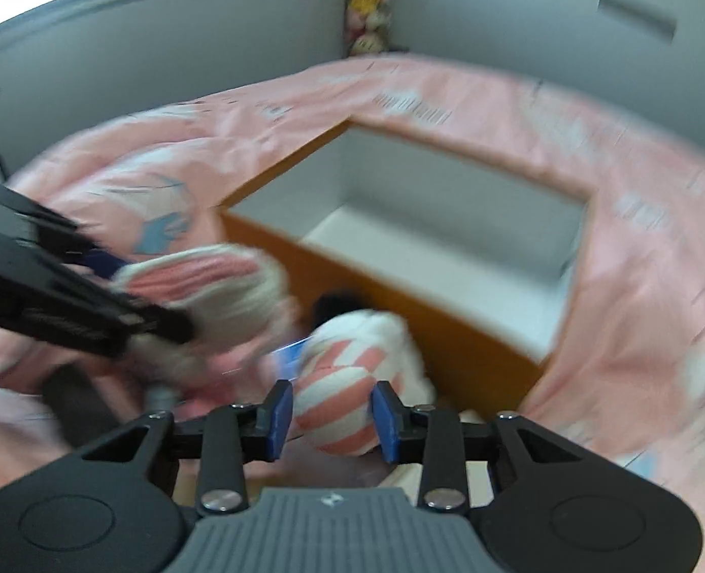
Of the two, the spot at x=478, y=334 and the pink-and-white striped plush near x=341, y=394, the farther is the spot at x=478, y=334.
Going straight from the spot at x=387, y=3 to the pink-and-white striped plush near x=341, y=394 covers 94.7 inches.
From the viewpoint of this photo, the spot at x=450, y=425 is 3.4 inches away.
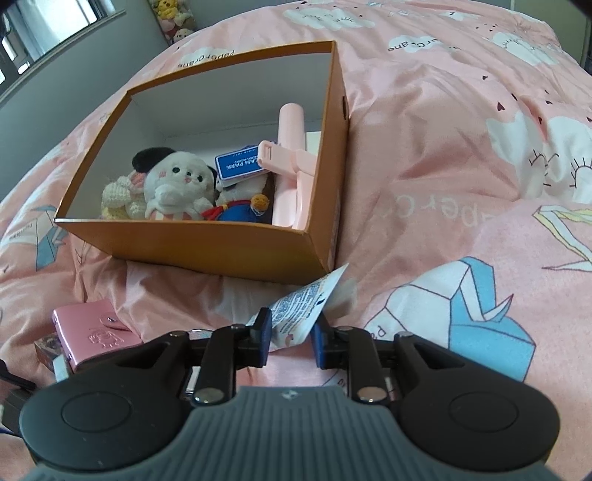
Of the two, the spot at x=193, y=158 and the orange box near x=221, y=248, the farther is the spot at x=193, y=158.
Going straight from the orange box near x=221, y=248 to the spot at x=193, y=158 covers 5.2 inches.
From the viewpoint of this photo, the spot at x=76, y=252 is 12.2 inches away.
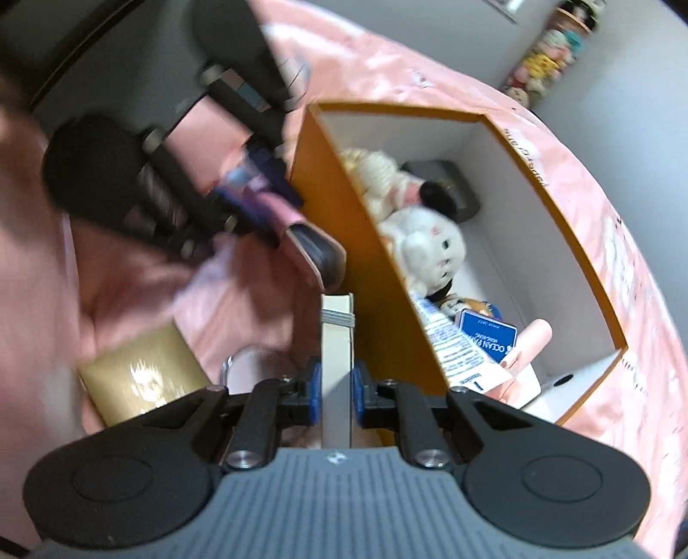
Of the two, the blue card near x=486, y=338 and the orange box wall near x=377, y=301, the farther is the blue card.
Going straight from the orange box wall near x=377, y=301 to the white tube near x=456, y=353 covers 2.4 inches.
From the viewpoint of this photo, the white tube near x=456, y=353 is 7.6 inches away.
